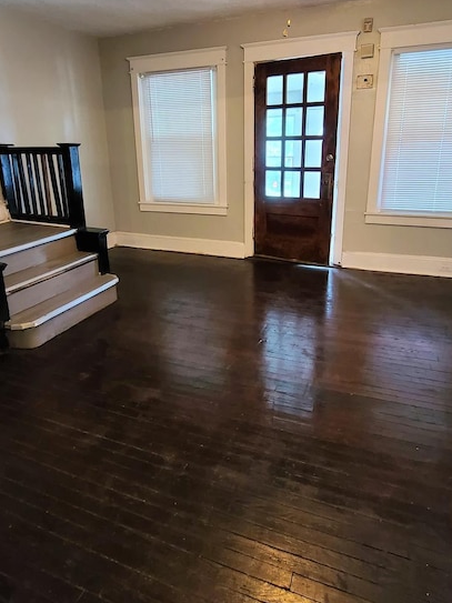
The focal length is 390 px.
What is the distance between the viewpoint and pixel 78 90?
436 centimetres

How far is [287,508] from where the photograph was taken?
5.35ft

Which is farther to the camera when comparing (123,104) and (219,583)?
(123,104)

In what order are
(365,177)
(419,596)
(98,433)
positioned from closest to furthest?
(419,596) < (98,433) < (365,177)

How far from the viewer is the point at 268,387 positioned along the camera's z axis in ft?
7.72

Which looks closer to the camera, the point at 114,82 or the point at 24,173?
the point at 24,173

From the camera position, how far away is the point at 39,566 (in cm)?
145

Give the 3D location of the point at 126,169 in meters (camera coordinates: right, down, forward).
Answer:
(-1.32, -1.77, 4.96)

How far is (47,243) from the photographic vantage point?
3.28m

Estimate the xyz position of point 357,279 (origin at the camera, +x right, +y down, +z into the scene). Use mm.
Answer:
(1348, -254, 3962)

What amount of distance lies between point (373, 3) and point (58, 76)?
3357 millimetres

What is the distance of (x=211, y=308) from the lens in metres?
3.38

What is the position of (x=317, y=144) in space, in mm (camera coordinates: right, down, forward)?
(973, -1687, 3956)

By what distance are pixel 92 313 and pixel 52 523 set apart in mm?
1922

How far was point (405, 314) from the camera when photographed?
126 inches

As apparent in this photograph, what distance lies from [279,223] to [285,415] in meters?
2.77

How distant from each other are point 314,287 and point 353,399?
5.62ft

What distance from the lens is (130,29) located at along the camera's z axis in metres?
4.12

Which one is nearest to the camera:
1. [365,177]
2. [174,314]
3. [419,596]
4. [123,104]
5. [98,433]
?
[419,596]

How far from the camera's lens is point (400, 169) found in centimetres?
378

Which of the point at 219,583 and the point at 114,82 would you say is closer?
the point at 219,583

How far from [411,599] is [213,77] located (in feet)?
14.8

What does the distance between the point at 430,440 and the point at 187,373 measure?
1364 millimetres
